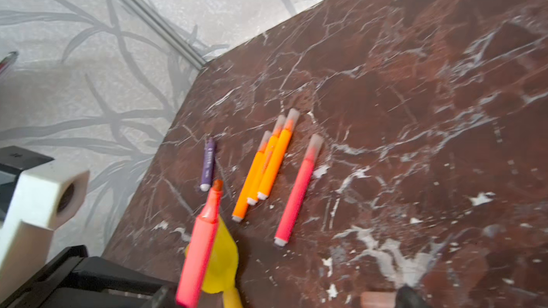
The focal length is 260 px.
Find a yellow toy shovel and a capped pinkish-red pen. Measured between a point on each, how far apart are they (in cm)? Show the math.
Yellow toy shovel: pixel (230, 301), depth ≈ 28.4 cm
Capped pinkish-red pen: pixel (297, 188), depth ≈ 30.8 cm
Gap in the image plane ≈ 13.4 cm
Depth gap = 30.8 − 28.4 = 2.4 cm
Total distance = √(gap in the image plane² + depth gap²) = √(13.4² + 2.4²) = 13.6 cm
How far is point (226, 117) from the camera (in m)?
0.544
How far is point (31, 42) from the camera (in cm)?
58.2
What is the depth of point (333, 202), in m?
0.284
